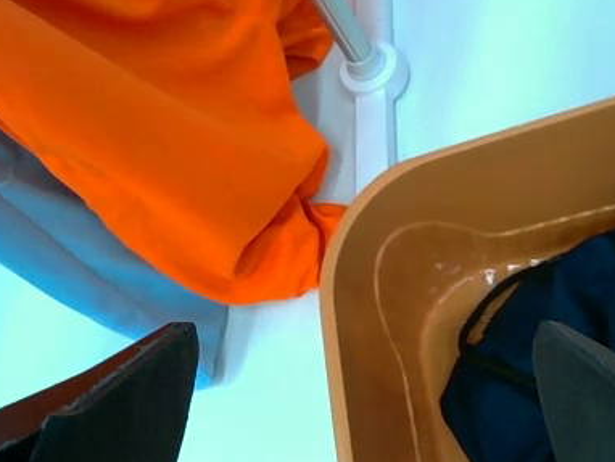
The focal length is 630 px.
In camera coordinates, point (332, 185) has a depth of 55 cm.
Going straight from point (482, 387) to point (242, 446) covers 21 cm.
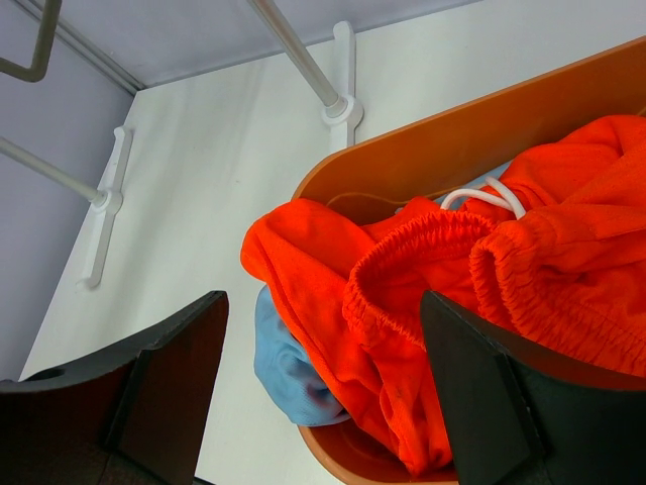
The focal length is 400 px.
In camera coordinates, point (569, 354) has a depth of 21 cm.
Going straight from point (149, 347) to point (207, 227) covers 58 cm.
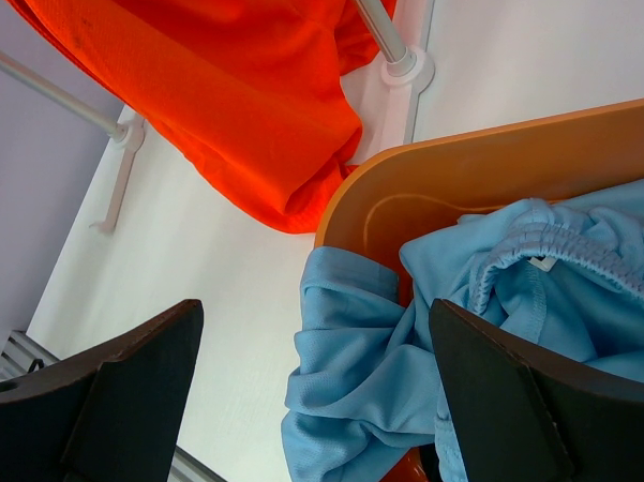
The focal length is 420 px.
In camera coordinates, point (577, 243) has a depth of 24 cm.
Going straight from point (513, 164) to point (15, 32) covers 80 cm.
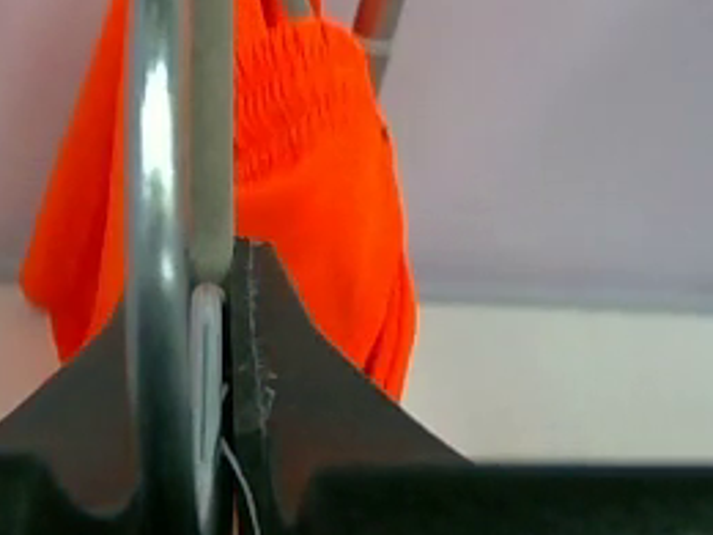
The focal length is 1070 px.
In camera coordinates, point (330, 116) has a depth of 33 cm.
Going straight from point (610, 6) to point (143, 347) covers 73 cm.
